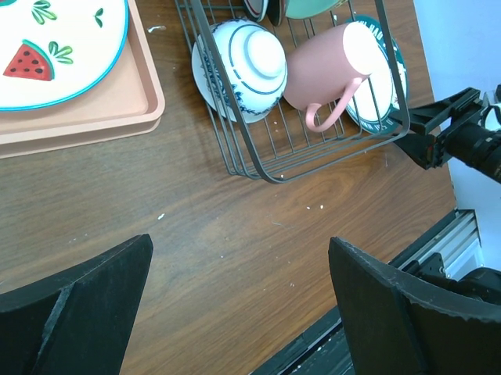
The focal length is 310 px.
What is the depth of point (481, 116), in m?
0.46
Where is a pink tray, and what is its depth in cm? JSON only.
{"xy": [126, 105], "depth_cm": 29.7}
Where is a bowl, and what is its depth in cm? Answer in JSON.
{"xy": [253, 55], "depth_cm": 30.7}
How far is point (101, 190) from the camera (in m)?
0.30
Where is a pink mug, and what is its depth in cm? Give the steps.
Location: (327, 66)
Edges: (291, 105), (375, 38)
Size in pixels = √((375 − 291)² + (105 − 38)²) = 107 px
Physical size ≈ 12.2 cm
Distance = focal length × physical size / size in pixels = 310 × 12.2 / 107 = 35.3 cm
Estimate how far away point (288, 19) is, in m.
0.44
